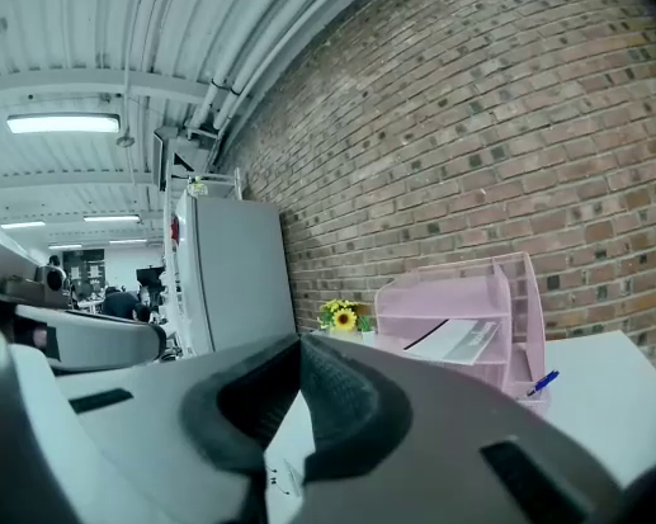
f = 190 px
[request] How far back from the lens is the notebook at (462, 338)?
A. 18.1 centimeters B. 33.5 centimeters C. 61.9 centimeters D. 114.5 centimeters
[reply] B
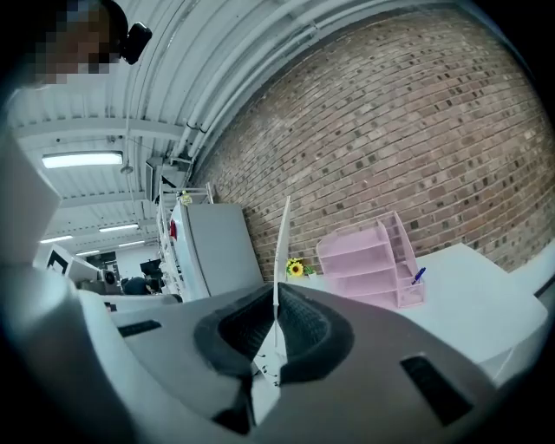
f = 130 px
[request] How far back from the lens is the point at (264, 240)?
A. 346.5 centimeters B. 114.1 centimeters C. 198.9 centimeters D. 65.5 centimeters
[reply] B
